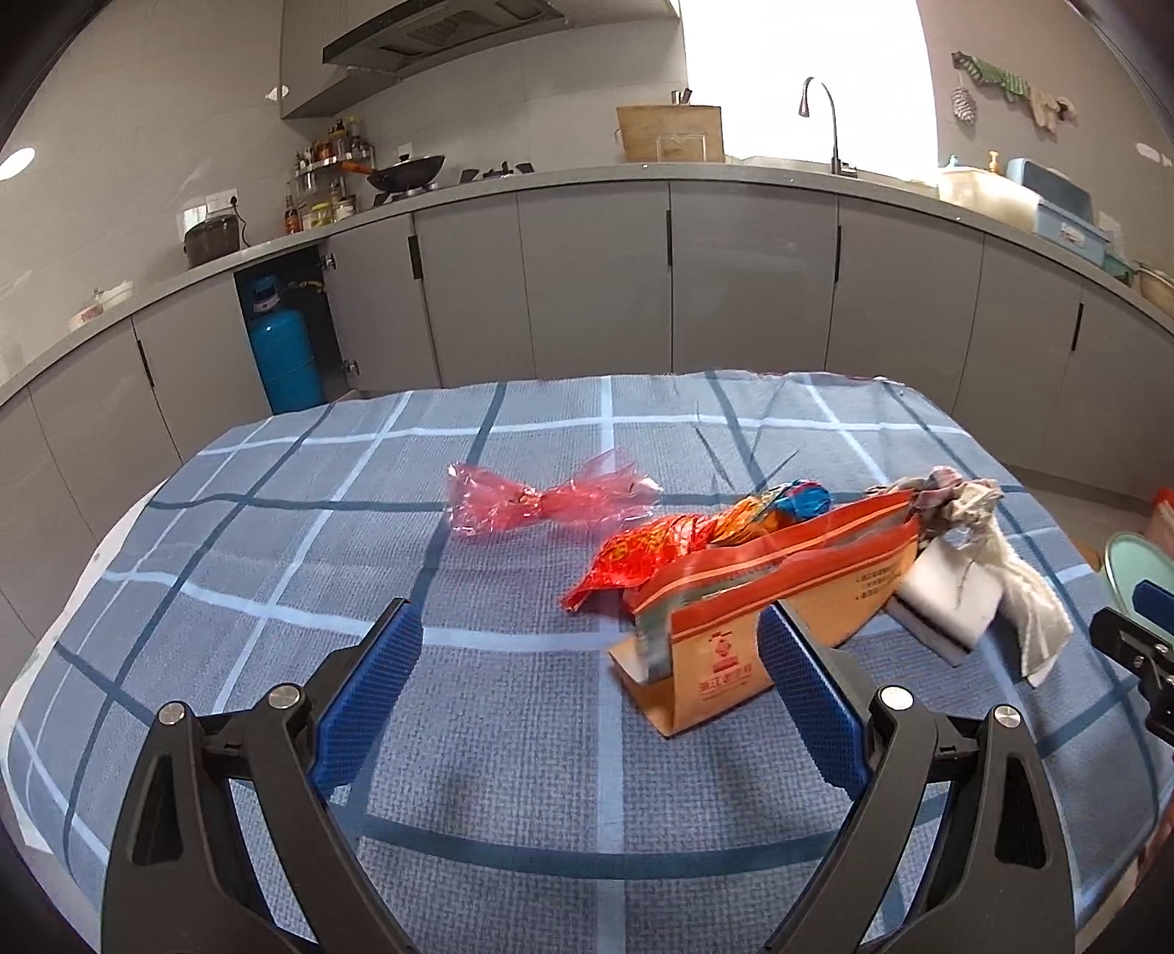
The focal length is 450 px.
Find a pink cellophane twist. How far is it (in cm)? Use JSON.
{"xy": [609, 492], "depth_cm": 24.7}
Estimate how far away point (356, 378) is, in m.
1.636
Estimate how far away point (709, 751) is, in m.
0.153
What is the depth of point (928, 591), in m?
0.171
